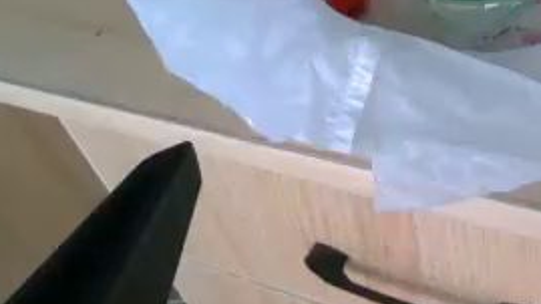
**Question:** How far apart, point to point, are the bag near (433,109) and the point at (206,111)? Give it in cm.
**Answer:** 15 cm

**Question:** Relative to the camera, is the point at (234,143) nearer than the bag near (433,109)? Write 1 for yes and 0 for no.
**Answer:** 0

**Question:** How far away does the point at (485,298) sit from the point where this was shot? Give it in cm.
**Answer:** 33 cm

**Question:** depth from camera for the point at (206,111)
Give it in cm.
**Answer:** 35 cm

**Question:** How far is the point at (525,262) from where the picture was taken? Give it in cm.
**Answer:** 29 cm

